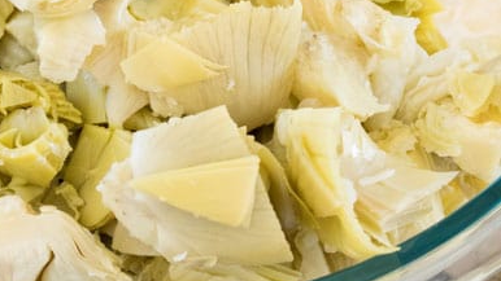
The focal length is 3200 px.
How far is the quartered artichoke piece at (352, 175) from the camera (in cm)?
64.4
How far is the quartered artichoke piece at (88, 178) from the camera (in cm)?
65.5
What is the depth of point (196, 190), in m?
0.641
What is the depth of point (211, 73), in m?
0.653
